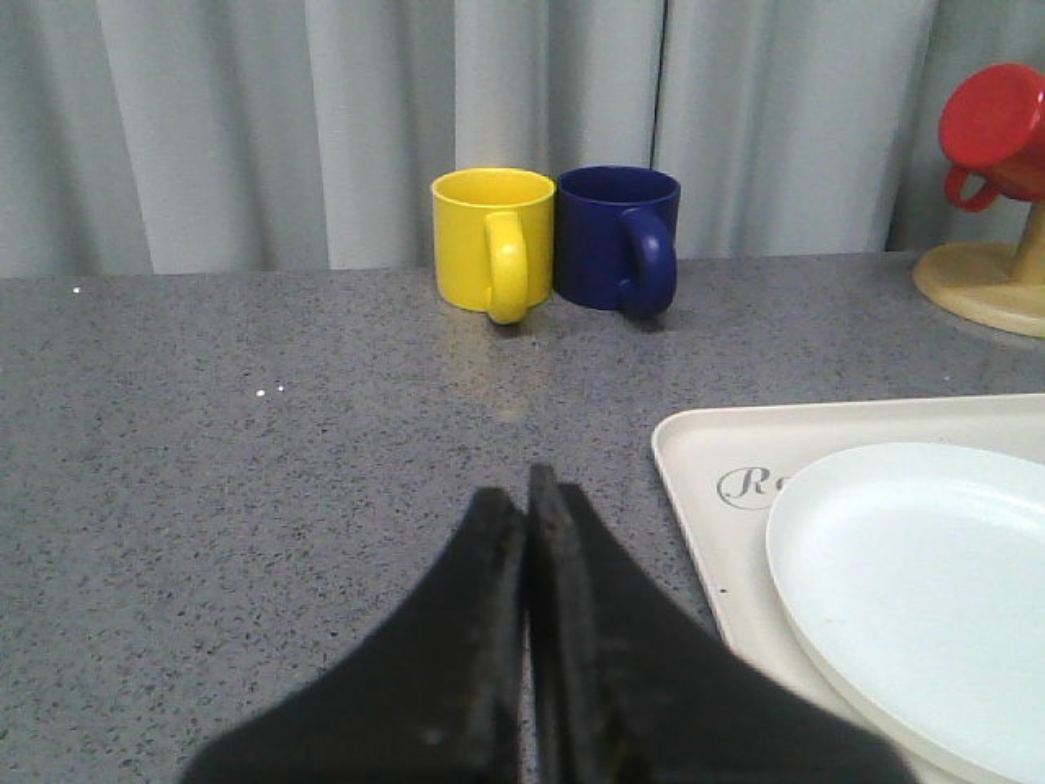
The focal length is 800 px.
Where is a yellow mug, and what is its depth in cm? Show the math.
Location: (492, 213)
Edge pixels: (435, 245), (551, 245)
Apparent span = 551 - 435 = 116 px
Physical span: about 8.3 cm
Distance = focal length * physical span / apparent span = 800 * 8.3 / 116 = 57.2 cm
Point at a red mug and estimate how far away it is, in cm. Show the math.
Location: (991, 121)
Edge pixels: (991, 66), (991, 201)
Apparent span = 201 - 66 = 135 px
Physical span: about 8.8 cm
Distance = focal length * physical span / apparent span = 800 * 8.8 / 135 = 52.1 cm
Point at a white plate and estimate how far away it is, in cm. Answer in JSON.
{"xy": [905, 547], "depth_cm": 36.4}
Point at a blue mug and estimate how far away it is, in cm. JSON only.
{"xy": [614, 211], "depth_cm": 53.7}
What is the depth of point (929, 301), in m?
0.592
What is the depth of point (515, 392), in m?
0.482
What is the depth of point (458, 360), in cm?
51.8
